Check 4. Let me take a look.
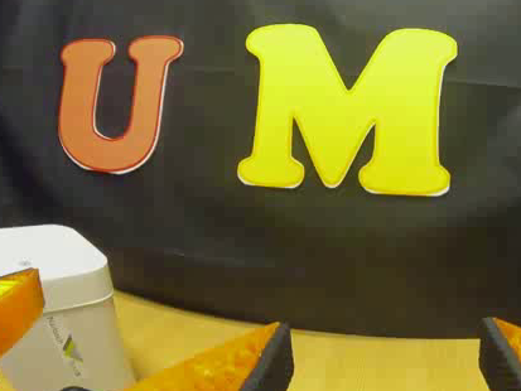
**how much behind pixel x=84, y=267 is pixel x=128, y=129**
Close to 0.370 m.

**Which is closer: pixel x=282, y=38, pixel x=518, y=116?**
Pretty sure it's pixel x=518, y=116.

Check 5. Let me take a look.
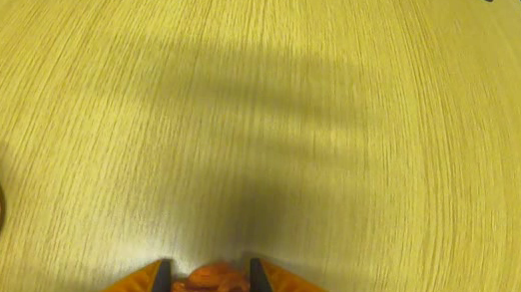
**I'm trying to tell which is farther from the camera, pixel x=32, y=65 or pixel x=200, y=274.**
The farther one is pixel x=32, y=65.

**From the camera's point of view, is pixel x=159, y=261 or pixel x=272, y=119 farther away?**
Pixel x=272, y=119 is more distant.

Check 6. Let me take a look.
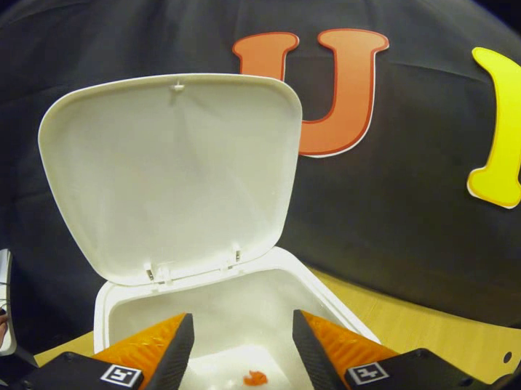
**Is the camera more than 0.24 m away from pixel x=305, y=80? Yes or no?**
yes

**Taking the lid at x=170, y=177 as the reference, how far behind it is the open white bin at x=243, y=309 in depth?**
Something like 0.103 m.

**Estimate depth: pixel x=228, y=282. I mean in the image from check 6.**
Approximately 0.225 m.

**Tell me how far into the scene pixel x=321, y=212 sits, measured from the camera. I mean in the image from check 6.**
Approximately 0.463 m.

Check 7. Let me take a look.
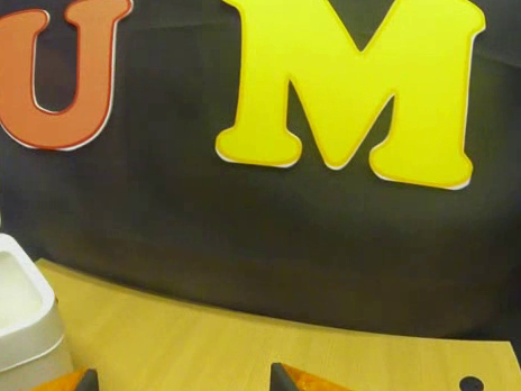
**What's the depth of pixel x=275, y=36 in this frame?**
It's 0.443 m away.

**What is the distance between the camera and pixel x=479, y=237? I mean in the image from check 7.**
It's roughly 0.482 m from the lens.

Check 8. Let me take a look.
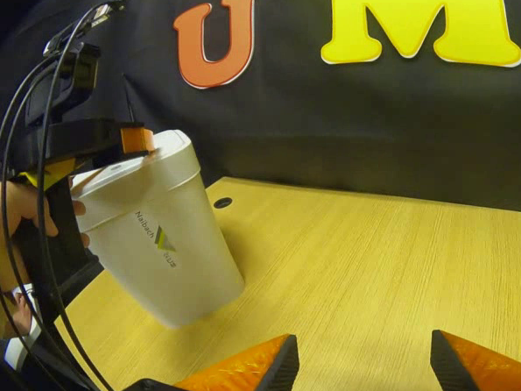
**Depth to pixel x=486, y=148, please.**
Somewhere near 0.388 m.

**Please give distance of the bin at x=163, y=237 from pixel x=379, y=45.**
Close to 0.491 m.

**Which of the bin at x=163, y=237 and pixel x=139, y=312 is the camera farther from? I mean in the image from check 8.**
It would be pixel x=139, y=312.

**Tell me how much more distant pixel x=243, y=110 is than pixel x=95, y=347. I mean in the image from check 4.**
Pixel x=243, y=110 sits 0.257 m further back.

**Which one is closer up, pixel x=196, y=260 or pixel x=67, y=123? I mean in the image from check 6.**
Pixel x=67, y=123 is closer to the camera.

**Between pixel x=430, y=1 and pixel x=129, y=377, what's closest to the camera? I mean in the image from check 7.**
Pixel x=430, y=1.

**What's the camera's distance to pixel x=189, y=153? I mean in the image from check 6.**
It's about 0.161 m away.

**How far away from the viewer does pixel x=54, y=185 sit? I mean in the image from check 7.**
Roughly 0.587 m from the viewpoint.

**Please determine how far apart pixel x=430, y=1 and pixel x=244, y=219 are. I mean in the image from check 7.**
My estimate is 0.461 m.

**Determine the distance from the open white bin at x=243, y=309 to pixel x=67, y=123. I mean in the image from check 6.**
Straight line: 0.291 m.

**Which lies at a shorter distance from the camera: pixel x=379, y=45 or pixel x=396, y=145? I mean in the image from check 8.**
Pixel x=379, y=45 is closer.

